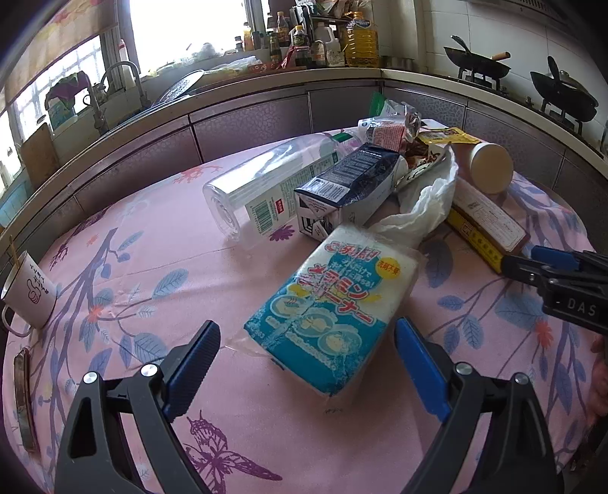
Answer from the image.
How far off is the dark milk carton at (350, 186) from whoever took this picture (inches)? Tell me briefly.
Looks like 6.5 inches.
In terms of distance to the camera, which is greater: the white plastic bag at (426, 205) or the pink floral tablecloth at (160, 274)? Answer in a sentence.
The pink floral tablecloth is more distant.
Distance, the dark milk carton at (350, 186) to the pink floral tablecloth at (160, 274) (inches)? Tell me briefly.
Roughly 7.6 inches in a straight line.
which is deeper pixel (127, 130) or pixel (341, 353)
Answer in a sentence.
I'd go with pixel (127, 130).
